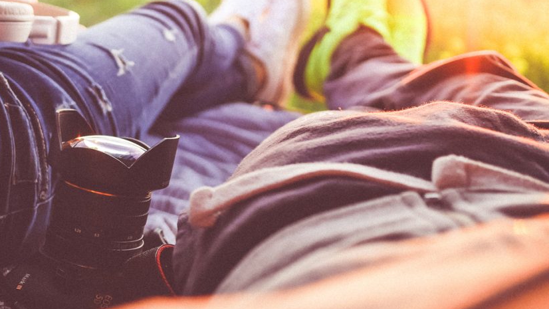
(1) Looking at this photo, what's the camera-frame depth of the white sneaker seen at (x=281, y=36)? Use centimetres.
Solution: Around 137.9 centimetres.
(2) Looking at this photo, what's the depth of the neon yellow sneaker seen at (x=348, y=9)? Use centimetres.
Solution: Around 132.9 centimetres.
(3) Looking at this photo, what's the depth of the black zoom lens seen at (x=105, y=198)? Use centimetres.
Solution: Around 63.8 centimetres.
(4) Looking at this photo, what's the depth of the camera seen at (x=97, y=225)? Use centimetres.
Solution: Around 64.8 centimetres.
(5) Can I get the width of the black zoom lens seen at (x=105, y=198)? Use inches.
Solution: I'd estimate 3.0 inches.
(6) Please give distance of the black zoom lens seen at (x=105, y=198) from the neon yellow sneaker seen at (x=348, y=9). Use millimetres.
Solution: It comes to 799 millimetres.
